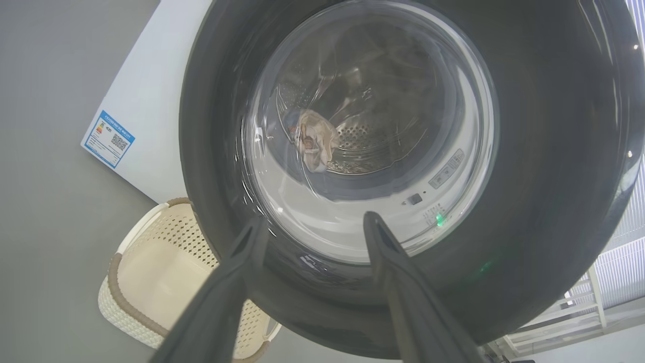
Query: What distance is the surface at x=176, y=294 from the camera at? Round it.
Result: 49 cm
Query: The surface at x=167, y=304 — depth? Round it.
Result: 47 cm
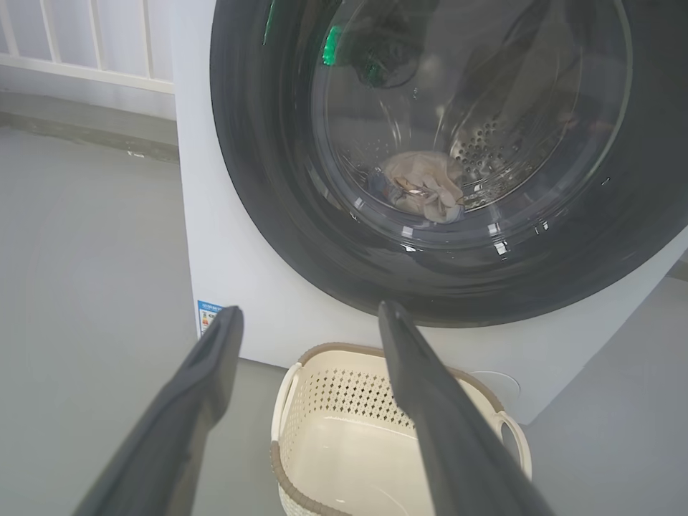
Query: What distance is the surface at x=272, y=102 from the camera at? Round it.
Result: 38 cm
Query: The surface at x=636, y=259 — depth? Round it.
Result: 38 cm
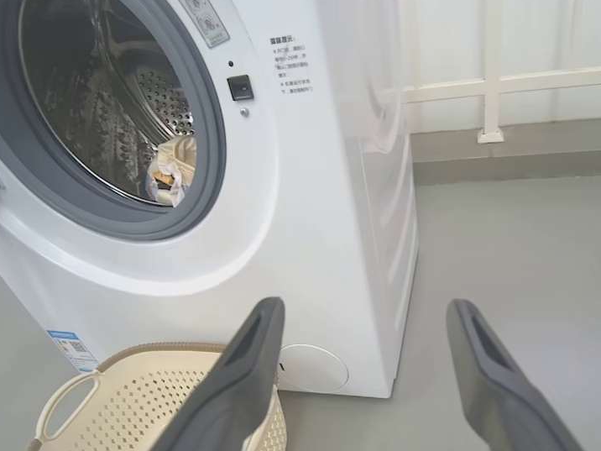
Query: What distance is the surface at x=342, y=432 from the camera at? Round it.
Result: 59 cm
Query: The surface at x=173, y=443 — depth? Round it.
Result: 6 cm
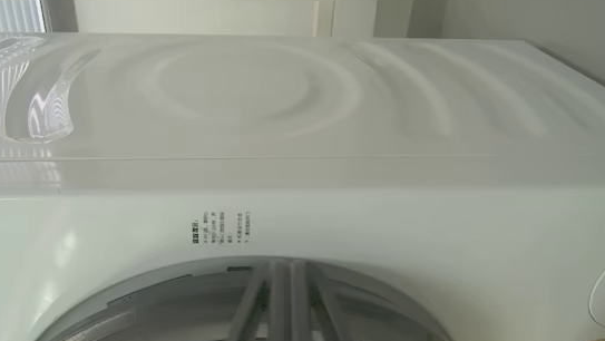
Query: What distance is the surface at x=323, y=65 from the camera at? Round it.
Result: 71 cm
Query: The surface at x=500, y=265 — depth? Round it.
Result: 50 cm
